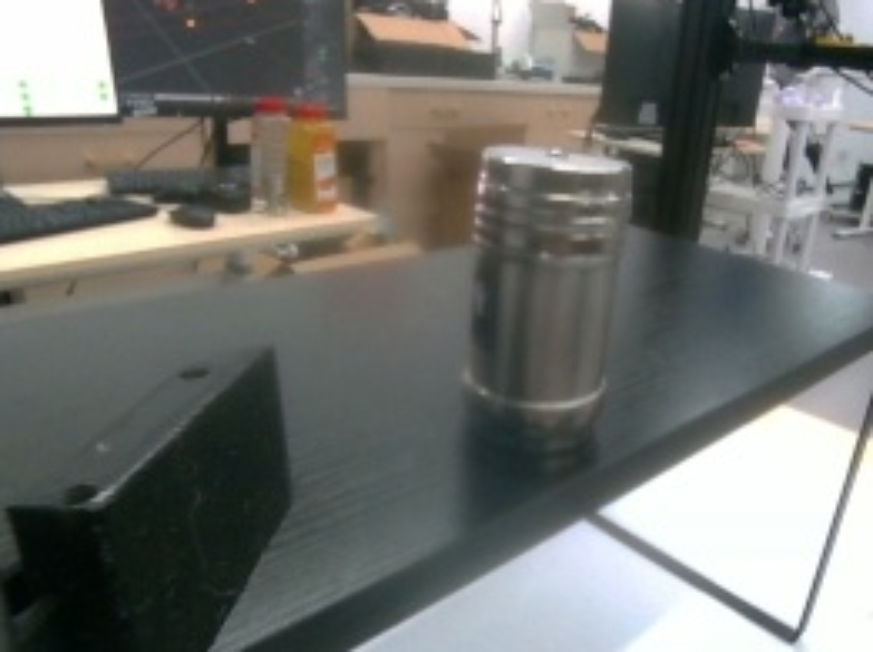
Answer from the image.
### Along whichever side is longest, how long is the canister?
78 millimetres

### Quick check: width of the canister?
38 millimetres

### Along the viewing direction, how far away is the canister?
187 millimetres

